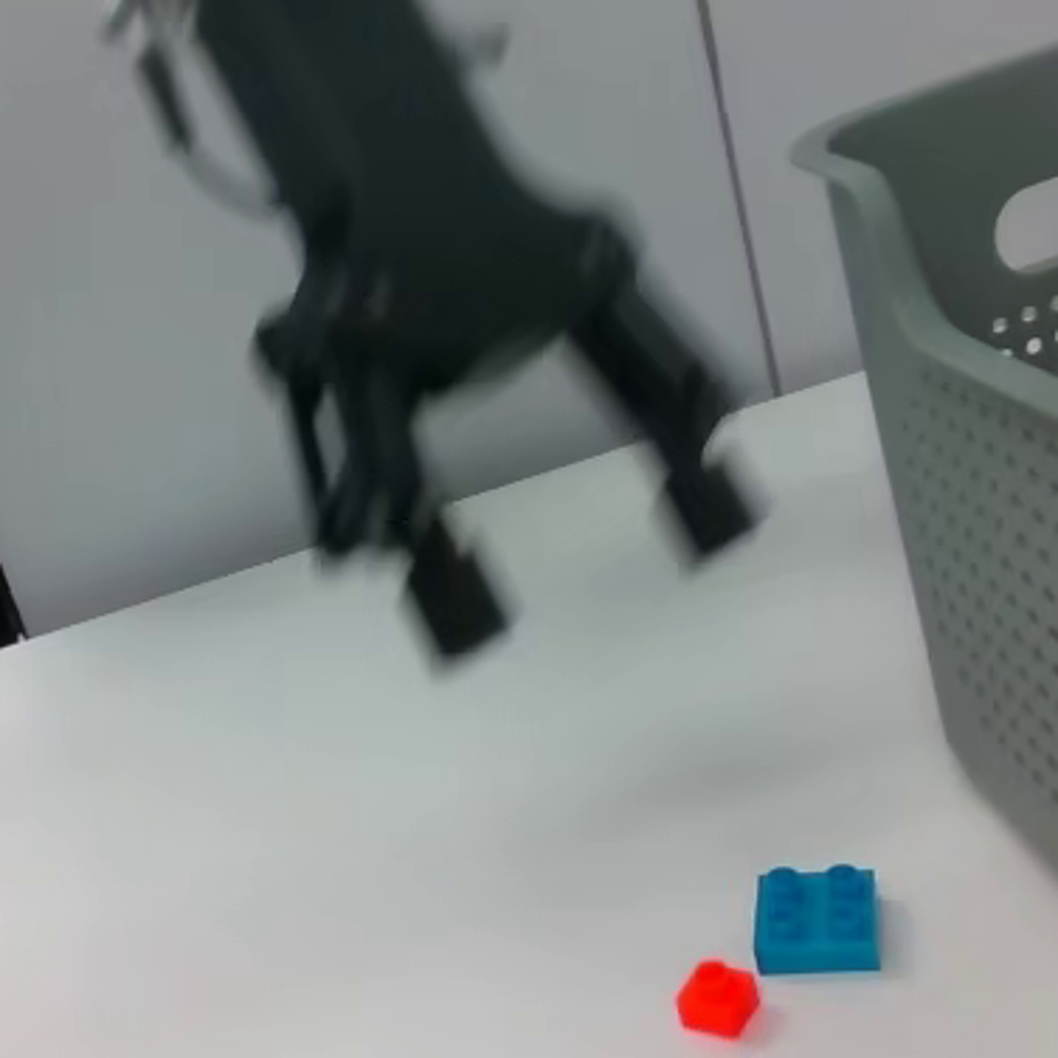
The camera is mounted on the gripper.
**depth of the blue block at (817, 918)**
45.5 cm

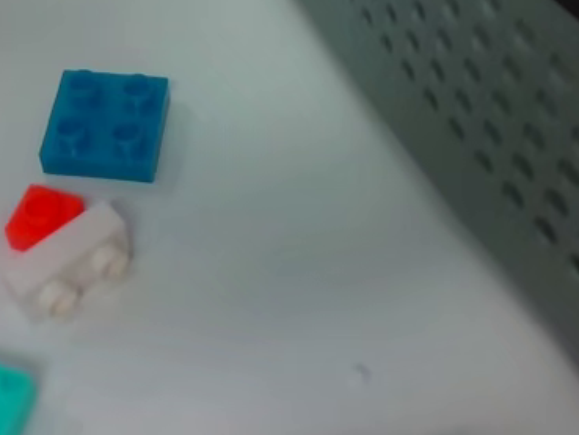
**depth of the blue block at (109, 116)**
26.3 cm

